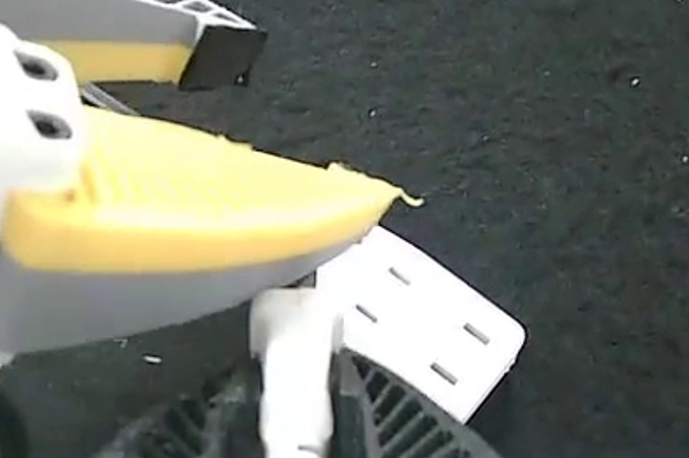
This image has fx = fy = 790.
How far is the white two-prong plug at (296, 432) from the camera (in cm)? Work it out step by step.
Real size: about 1.1 cm
Edge pixels: (260, 432), (332, 432)
Size in pixels = 332 - 260 = 72 px
Distance from the camera = focal length * real size / size in pixels = 790 * 1.1 / 72 = 12.1 cm
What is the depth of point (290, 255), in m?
0.11
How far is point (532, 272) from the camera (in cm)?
19.9
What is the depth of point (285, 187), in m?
0.11
